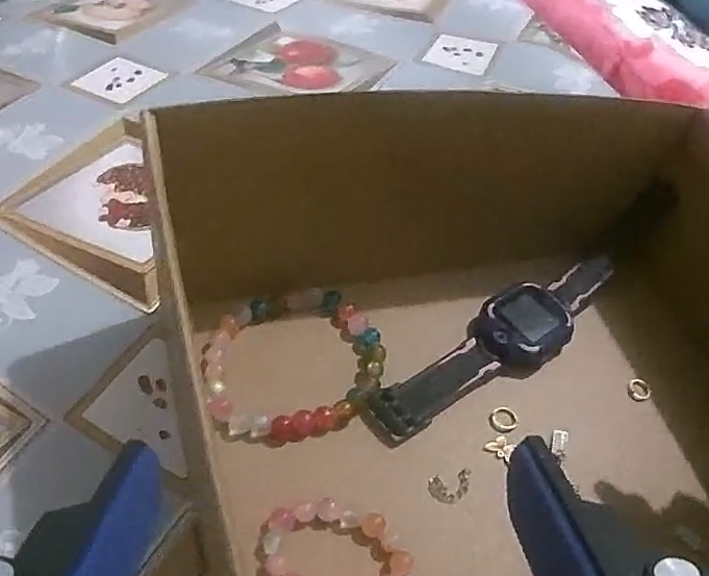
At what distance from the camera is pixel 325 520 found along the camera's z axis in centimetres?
23.8

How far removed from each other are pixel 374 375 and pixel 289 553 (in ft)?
0.298

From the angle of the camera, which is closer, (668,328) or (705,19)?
(668,328)

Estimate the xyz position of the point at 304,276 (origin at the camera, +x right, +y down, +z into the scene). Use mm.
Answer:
(-24, -6, 314)

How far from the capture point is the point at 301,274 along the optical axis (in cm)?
31.2

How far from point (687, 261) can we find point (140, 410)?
31.0 cm

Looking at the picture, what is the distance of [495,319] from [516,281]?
46 millimetres

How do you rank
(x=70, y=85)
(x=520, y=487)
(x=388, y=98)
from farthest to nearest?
1. (x=70, y=85)
2. (x=388, y=98)
3. (x=520, y=487)

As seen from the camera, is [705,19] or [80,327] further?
[705,19]

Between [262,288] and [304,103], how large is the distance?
9.9 centimetres

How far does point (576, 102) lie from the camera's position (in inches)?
11.39

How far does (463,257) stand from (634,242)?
0.117m

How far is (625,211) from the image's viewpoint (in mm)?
358

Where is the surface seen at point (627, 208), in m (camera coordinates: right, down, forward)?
(0.164, -0.047, 0.358)

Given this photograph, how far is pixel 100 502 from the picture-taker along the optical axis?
0.087 m

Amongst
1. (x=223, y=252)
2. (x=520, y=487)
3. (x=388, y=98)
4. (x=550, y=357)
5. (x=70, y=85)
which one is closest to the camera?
(x=520, y=487)

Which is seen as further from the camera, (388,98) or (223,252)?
(223,252)

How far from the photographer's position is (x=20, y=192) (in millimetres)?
344

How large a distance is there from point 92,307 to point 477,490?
7.88 inches

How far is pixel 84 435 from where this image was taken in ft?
0.817

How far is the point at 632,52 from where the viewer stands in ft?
1.866

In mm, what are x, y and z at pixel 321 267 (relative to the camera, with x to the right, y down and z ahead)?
(-16, -10, 314)

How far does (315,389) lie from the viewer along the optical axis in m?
0.284
